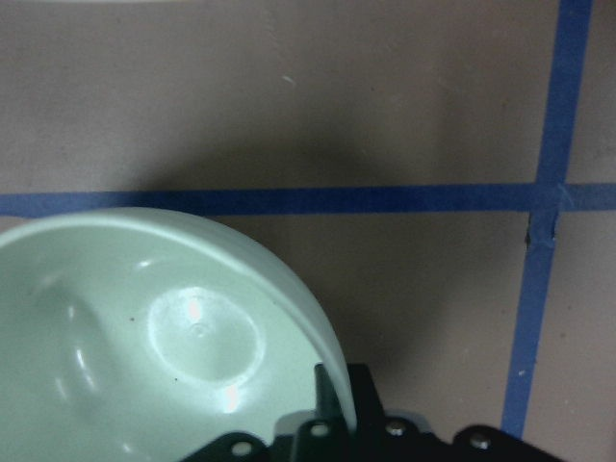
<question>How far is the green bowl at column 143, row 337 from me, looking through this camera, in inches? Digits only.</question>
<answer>6.9</answer>
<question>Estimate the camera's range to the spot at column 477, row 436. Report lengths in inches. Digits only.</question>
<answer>4.1</answer>
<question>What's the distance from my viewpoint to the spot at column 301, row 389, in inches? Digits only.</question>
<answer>6.6</answer>
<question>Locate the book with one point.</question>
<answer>not in frame</answer>
